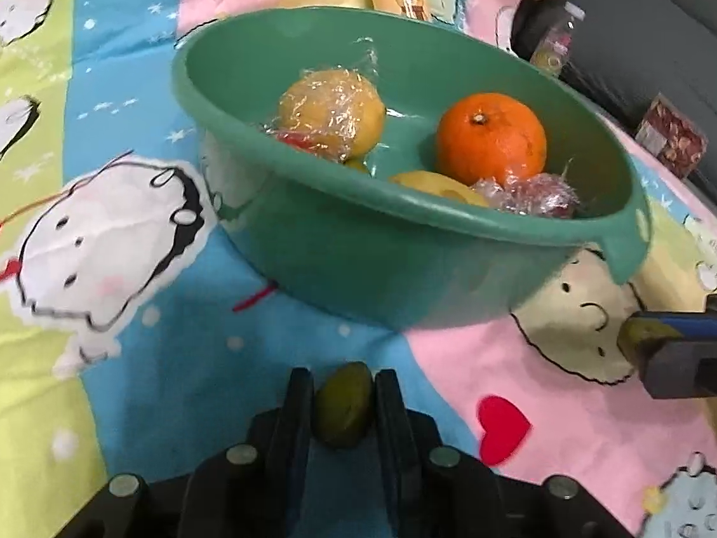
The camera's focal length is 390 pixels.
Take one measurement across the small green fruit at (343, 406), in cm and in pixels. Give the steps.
Actual span ≈ 2.6 cm
Opposite edges: (343, 365), (343, 448)
Span in pixels = 448 − 365 = 83 px
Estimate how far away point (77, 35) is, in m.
0.264
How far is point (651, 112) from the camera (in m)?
0.457
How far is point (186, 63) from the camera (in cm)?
11.4
